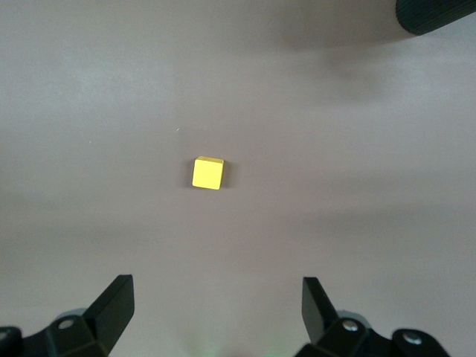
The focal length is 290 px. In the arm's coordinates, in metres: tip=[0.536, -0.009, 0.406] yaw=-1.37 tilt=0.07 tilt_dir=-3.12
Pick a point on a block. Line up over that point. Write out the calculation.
Block: pixel (209, 167)
Going straight down, the gripper lands at: (234, 172)
Offset right in the picture ≈ -0.044 m
Offset up in the picture ≈ 0.016 m
Picture right, in the arm's axes = (cos(yaw), sin(yaw)) = (cos(-1.37), sin(-1.37)) = (0.199, -0.980)
Picture up, in the arm's axes = (-sin(yaw), cos(yaw)) = (0.980, 0.199)
Move = offset right * picture right + offset up * picture up = -0.044 * (0.199, -0.980) + 0.016 * (0.980, 0.199) = (0.007, 0.046) m
Goal = tip + move = (0.536, -0.009) + (0.007, 0.046) = (0.543, 0.037) m
Distance to move = sqrt(0.007^2 + 0.046^2) = 0.047 m
Lined up before moving (within 0.02 m)? 0.047 >= 0.02, so no
